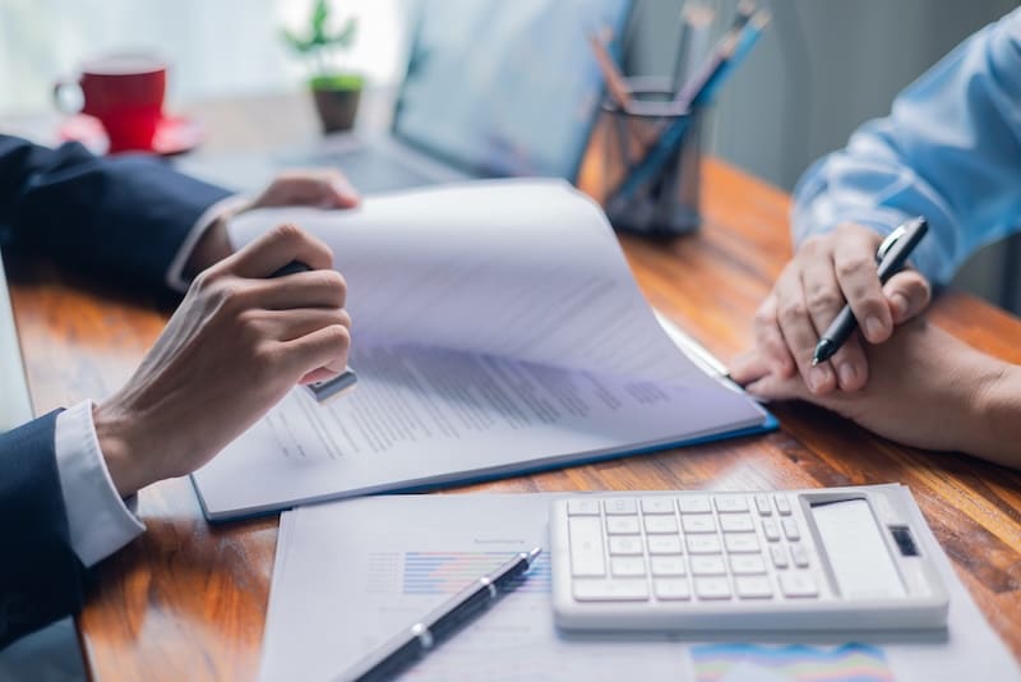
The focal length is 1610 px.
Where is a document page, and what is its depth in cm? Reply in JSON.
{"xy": [454, 428], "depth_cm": 64.1}
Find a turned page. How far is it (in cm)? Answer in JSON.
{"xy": [490, 276], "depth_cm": 69.4}
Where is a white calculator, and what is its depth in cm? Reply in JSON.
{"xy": [742, 562], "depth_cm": 54.3}
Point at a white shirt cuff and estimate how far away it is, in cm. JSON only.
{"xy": [89, 489], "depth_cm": 57.7}
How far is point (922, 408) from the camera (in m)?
0.630
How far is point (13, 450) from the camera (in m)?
0.586
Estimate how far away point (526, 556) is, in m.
0.554
